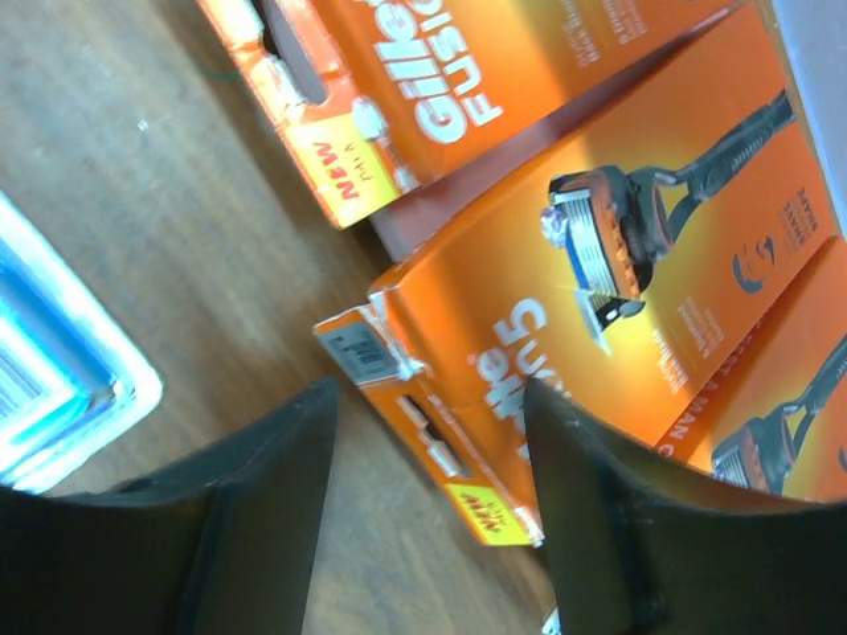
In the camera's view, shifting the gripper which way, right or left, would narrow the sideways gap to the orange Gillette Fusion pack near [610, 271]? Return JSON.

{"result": "right"}

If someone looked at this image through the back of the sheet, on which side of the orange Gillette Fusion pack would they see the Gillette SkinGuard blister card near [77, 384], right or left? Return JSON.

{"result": "right"}

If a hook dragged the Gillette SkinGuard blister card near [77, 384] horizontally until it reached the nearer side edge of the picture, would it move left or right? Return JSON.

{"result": "left"}

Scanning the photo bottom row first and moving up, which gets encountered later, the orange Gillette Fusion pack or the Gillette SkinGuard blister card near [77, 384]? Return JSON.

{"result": "the orange Gillette Fusion pack"}

